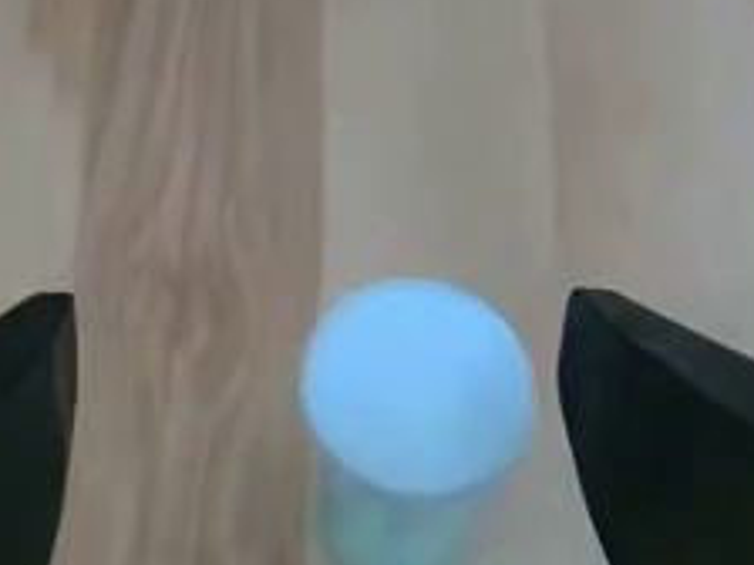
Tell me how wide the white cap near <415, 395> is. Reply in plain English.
A grasp on the white cap near <415, 395> requires a jaw opening of about 1.0 inches.

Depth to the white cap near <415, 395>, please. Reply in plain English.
From where the picture was taken, the white cap near <415, 395> is about 4.8 inches away.

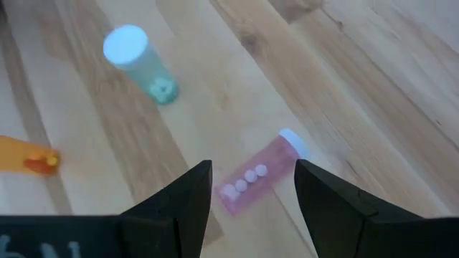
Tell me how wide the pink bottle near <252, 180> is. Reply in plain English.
A grasp on the pink bottle near <252, 180> requires a jaw opening of about 0.9 inches.

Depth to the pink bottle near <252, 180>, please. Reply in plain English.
From where the picture was taken, the pink bottle near <252, 180> is about 6.3 inches away.

